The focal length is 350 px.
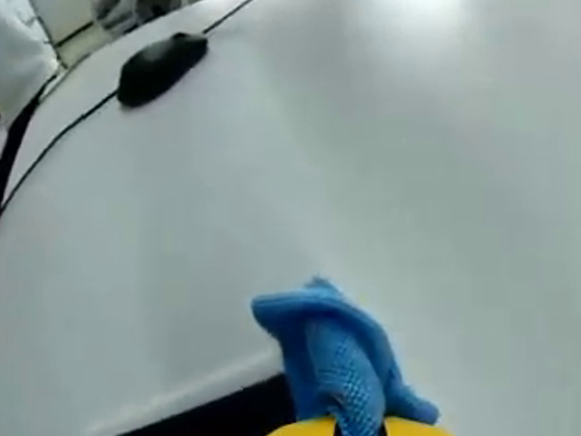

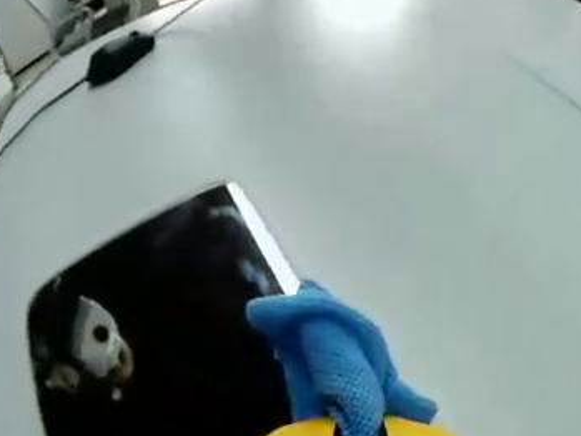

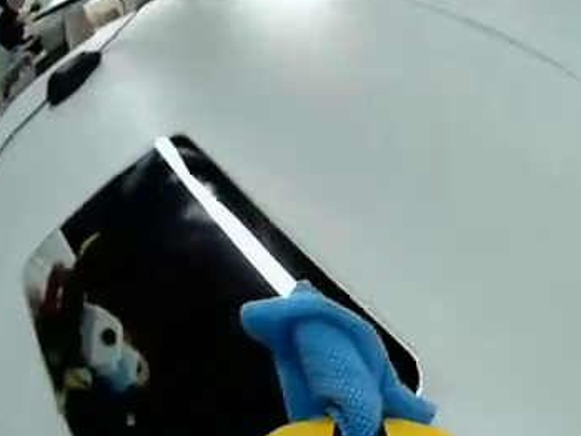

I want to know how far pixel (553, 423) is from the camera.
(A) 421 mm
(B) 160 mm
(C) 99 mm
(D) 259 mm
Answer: (C) 99 mm
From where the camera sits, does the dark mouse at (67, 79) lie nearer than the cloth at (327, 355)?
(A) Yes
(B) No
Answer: (B) No
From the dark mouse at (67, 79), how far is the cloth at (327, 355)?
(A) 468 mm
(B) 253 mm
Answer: (A) 468 mm
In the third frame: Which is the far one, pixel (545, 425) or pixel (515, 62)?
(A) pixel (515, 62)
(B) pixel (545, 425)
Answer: (A) pixel (515, 62)
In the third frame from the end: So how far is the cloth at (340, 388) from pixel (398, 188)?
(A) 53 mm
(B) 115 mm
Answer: (B) 115 mm
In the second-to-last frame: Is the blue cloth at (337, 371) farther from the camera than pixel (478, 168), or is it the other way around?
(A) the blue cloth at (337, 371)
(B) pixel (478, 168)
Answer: (B) pixel (478, 168)
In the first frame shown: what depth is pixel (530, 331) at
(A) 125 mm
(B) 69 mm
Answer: (A) 125 mm
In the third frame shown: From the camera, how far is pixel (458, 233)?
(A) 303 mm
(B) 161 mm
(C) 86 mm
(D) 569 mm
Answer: (B) 161 mm
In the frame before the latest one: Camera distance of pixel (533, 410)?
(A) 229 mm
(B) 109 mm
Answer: (B) 109 mm
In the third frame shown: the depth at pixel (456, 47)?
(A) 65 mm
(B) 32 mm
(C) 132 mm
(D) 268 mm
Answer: (D) 268 mm
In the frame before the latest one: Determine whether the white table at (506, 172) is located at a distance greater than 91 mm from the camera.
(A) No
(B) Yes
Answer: (B) Yes
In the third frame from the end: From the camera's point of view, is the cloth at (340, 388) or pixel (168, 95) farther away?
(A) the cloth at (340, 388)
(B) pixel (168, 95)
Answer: (B) pixel (168, 95)
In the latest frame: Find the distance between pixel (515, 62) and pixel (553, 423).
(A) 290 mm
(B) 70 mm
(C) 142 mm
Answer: (A) 290 mm
